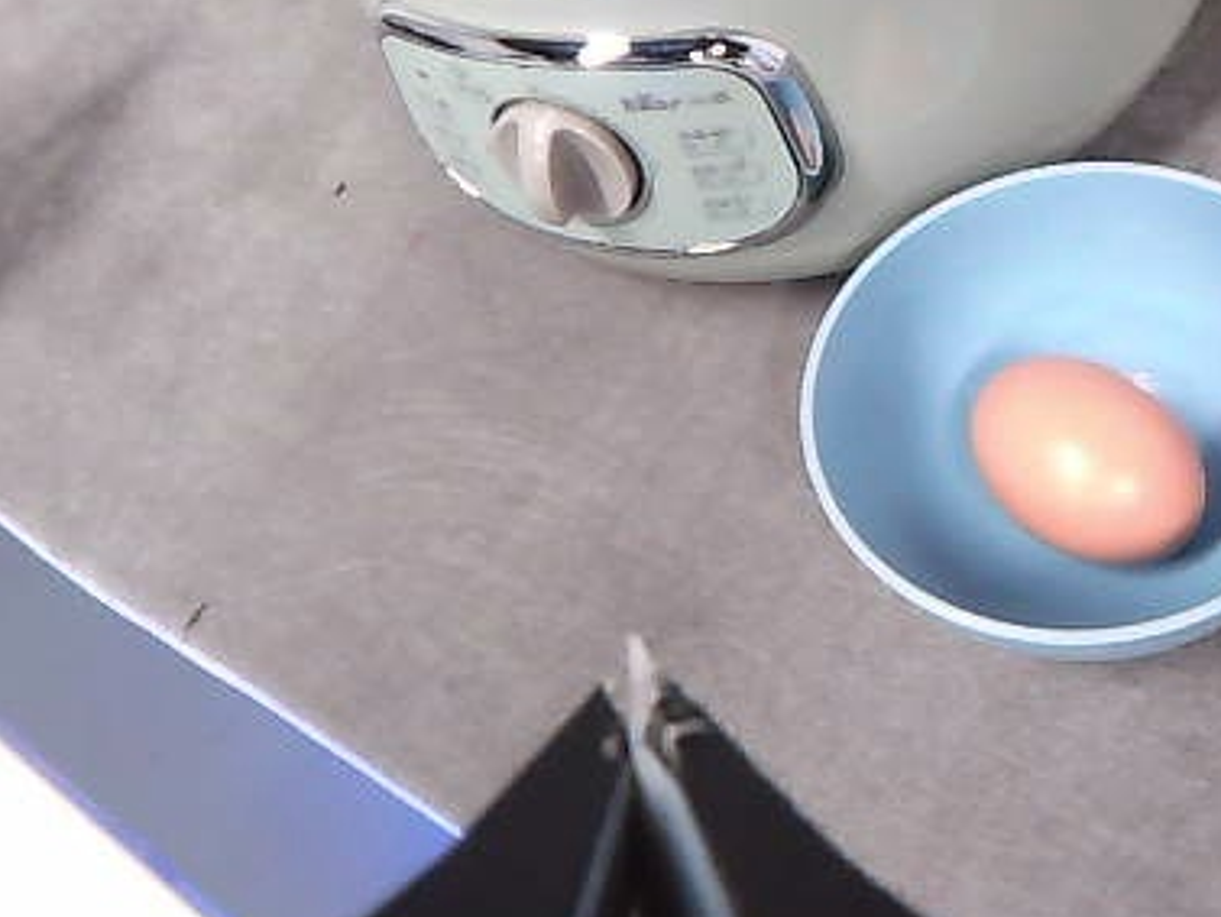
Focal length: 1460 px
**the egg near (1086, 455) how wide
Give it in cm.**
5.8

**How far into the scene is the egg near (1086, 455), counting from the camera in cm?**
33.1

